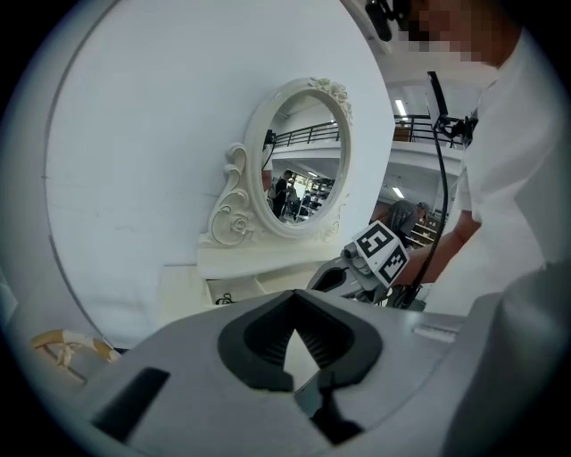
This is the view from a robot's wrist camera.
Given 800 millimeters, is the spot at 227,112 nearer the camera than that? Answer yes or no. Yes.
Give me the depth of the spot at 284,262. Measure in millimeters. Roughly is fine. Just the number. 498
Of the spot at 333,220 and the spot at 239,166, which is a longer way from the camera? spot at 333,220
